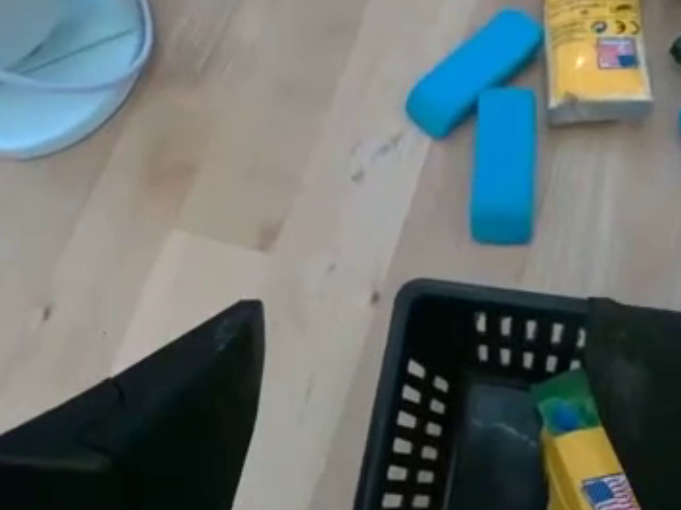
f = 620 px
I want to know the distance between the gripper fingertips and the crayon pack located at (586, 474).
Options: 16.7 centimeters | 8.6 centimeters
8.6 centimeters
